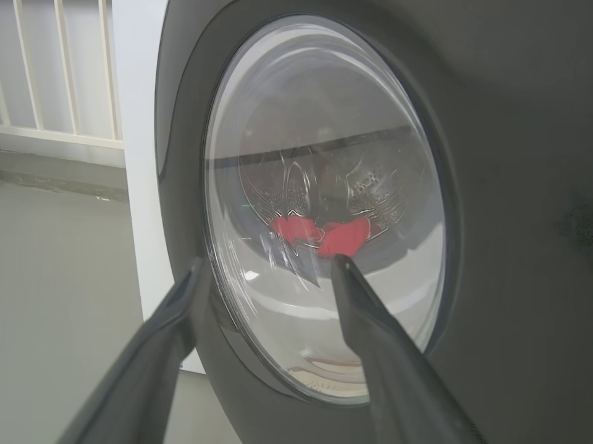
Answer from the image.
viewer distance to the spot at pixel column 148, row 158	0.381 meters
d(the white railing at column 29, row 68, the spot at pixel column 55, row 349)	1.050 meters
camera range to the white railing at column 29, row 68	0.988 meters
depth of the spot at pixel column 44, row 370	0.542 meters
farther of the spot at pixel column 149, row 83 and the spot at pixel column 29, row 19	the spot at pixel column 29, row 19
